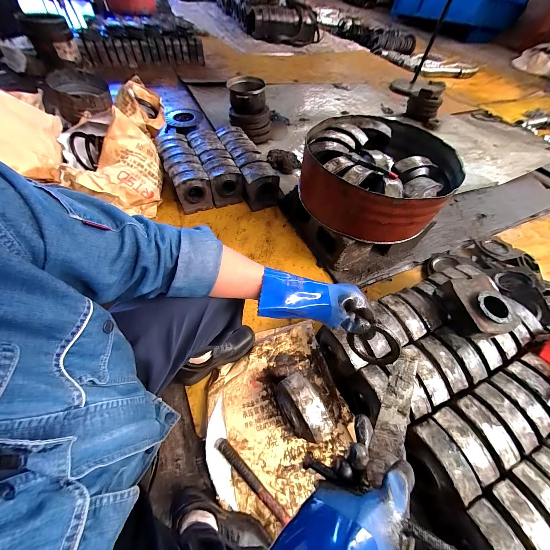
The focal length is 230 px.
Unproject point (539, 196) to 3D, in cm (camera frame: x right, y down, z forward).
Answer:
(151.7, -44.8, 133.2)

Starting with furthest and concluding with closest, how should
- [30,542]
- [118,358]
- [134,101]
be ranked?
1. [134,101]
2. [118,358]
3. [30,542]

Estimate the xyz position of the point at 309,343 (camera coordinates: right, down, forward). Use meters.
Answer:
(0.118, 0.235, 0.795)

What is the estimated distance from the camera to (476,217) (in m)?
1.23

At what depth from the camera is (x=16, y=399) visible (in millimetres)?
174

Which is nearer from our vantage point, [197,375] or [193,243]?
[193,243]

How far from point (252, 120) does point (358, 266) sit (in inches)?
48.55

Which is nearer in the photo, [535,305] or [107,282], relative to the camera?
[107,282]

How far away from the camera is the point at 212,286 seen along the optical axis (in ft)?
1.17

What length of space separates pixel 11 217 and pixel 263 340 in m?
0.71

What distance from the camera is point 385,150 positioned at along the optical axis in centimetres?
96.5

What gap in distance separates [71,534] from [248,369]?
0.57 metres

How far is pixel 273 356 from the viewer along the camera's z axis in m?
0.78

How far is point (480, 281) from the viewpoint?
28.32 inches

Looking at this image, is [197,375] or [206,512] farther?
[197,375]

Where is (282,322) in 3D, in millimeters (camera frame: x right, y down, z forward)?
(26, 178, 872)

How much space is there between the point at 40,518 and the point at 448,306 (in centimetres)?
91.2

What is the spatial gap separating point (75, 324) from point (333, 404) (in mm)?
712

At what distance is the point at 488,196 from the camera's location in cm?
129.6

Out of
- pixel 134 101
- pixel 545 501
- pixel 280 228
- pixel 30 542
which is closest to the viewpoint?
pixel 30 542

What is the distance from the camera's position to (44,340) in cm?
20.9

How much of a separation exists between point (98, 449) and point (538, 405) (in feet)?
3.14

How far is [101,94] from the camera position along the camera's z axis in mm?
1167
